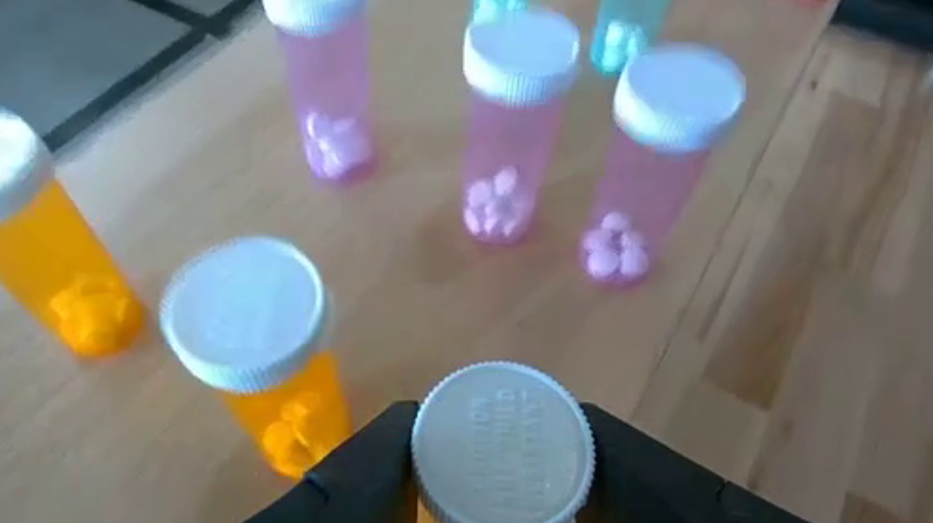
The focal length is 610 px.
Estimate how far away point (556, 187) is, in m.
0.20
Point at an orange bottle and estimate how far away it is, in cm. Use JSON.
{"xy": [501, 435], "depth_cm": 9.1}
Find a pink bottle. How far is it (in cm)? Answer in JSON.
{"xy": [680, 91], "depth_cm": 13.0}
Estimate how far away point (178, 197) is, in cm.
19.2
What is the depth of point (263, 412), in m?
0.12
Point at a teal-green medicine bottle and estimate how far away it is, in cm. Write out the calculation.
Location: (626, 16)
Opposite edges: (598, 19), (657, 31)
Apparent size = sqrt((657 - 598)^2 + (31 - 19)^2) = 60 px
Physical size: about 2.3 cm
Distance from the camera = focal length * physical size / apparent size = 610 * 2.3 / 60 = 23.4 cm
